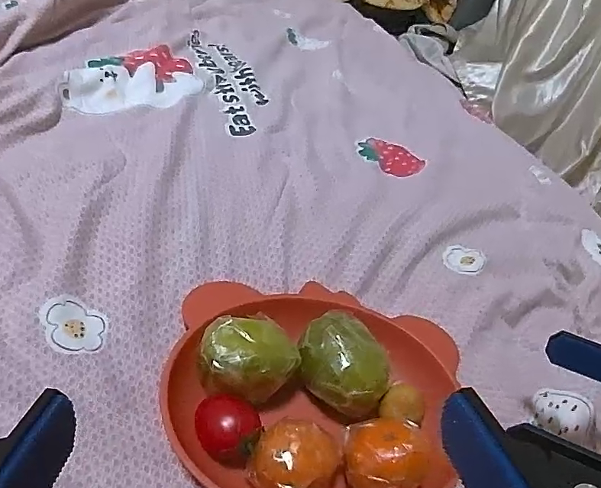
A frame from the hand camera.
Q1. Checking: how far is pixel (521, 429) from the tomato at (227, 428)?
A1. Around 4.8 in, point to point.

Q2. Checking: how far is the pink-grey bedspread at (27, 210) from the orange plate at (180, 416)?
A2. Around 6.3 in, point to point.

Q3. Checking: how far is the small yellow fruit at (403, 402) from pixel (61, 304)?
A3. Around 7.2 in, point to point.

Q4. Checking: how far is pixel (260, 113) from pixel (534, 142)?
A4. Around 50.2 in, point to point.

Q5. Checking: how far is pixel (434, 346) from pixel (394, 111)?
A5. Around 13.0 in, point to point.

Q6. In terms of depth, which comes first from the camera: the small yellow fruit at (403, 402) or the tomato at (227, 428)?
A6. Should be the tomato.

